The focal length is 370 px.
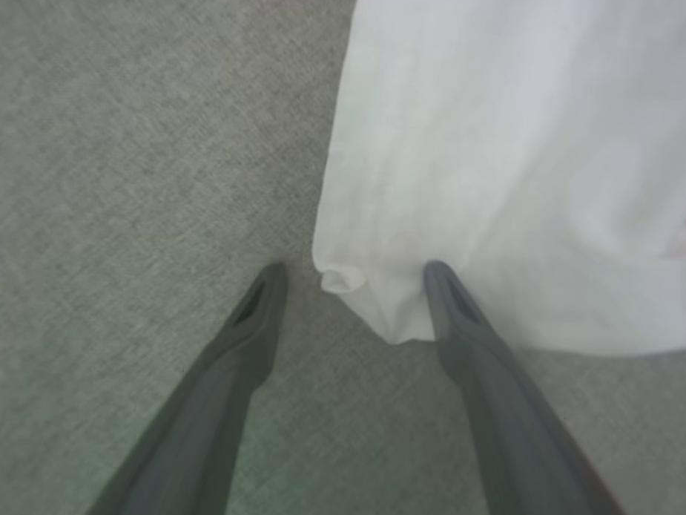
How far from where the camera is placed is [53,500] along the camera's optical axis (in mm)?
98

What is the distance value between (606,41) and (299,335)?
4.71 inches

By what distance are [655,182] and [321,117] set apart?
9.6 cm

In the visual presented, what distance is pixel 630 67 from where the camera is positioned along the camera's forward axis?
0.10m

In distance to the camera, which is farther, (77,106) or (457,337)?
(77,106)

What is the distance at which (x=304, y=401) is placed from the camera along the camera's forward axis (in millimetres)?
98

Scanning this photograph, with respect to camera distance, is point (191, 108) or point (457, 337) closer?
point (457, 337)

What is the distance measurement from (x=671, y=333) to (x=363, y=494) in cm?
10.0

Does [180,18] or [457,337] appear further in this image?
[180,18]

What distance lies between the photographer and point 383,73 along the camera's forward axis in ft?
0.31

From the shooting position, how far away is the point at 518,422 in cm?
6.0

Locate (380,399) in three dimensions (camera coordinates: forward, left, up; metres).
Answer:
(0.099, -0.010, -0.038)

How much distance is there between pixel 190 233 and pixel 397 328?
0.196ft

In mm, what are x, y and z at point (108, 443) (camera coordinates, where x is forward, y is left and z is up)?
(98, 61, -48)

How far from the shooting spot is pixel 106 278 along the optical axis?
97 millimetres

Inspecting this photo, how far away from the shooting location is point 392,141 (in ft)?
0.31

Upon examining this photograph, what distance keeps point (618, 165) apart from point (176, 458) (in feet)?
0.41

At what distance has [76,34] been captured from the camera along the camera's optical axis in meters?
0.10

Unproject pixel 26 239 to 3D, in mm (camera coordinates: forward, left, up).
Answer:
(98, 83, 5)

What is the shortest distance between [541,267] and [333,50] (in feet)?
0.27

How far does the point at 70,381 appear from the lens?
0.321 ft
